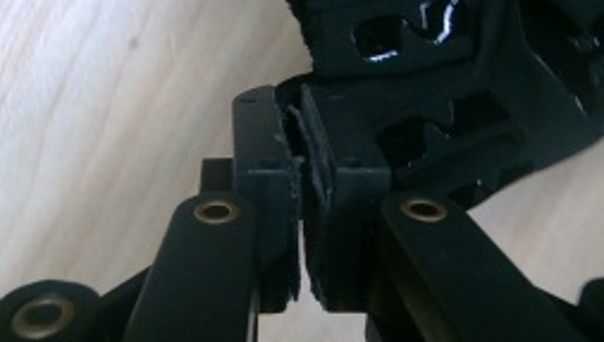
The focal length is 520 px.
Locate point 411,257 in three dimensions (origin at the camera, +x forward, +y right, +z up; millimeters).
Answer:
(69, 14, -11)

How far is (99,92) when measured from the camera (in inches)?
6.41

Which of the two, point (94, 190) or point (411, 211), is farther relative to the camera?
point (94, 190)

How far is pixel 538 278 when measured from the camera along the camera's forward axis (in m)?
0.188

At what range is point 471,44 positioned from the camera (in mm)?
130

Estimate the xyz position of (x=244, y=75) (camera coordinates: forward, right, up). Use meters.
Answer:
(0.173, -0.020, 0.032)

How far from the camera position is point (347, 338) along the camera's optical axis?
6.78 inches

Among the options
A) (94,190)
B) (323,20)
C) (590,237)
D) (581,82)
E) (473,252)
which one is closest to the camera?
(473,252)

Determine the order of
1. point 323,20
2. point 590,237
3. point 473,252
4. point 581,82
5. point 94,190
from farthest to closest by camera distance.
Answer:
point 590,237, point 94,190, point 581,82, point 323,20, point 473,252

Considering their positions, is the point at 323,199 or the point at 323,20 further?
the point at 323,20

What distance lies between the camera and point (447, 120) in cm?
12.8

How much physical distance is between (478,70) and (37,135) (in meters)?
0.132

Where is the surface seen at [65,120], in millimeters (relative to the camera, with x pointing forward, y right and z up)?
(160, -76, 16)

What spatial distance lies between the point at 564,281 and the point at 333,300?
0.130 meters

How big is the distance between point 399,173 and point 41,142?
111 mm

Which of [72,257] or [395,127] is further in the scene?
[72,257]

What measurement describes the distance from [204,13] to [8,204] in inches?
3.49

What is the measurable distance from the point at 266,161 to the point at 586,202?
0.151 meters

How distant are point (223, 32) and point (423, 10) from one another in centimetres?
7.5

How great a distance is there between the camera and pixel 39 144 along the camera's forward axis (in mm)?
158

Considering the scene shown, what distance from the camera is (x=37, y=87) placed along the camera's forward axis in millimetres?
159

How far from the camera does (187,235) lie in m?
0.072

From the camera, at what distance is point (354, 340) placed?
0.173 m
